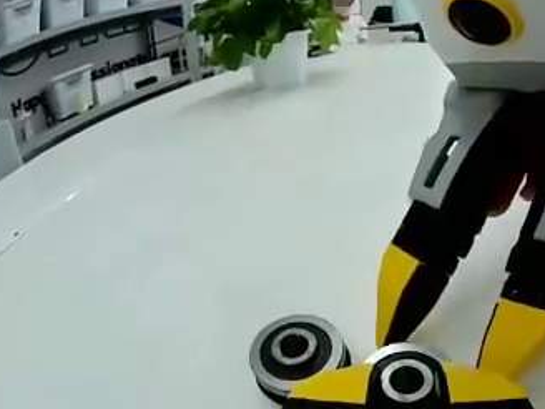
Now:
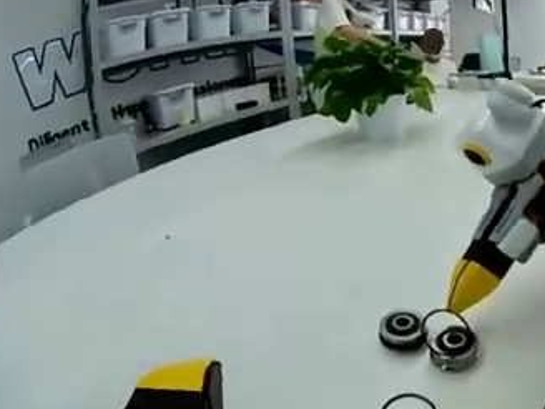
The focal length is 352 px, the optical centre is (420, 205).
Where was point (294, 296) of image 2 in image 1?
[130, 303]
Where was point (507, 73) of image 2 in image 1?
[419, 28]
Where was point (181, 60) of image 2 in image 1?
[80, 42]
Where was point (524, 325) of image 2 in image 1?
hidden
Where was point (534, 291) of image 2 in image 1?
hidden
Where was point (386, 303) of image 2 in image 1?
[268, 303]
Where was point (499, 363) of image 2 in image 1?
hidden
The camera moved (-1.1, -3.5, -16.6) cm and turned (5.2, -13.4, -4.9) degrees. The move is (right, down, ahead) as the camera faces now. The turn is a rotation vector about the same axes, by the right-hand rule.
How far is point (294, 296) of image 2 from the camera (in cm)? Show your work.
Match in image 1: (130, 303)
Lens distortion: too large to triangulate
Estimated depth ≈ 36.2 cm
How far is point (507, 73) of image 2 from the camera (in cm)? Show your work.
Match in image 1: (419, 28)
Lens distortion: too large to triangulate
Estimated depth ≈ 215.1 cm
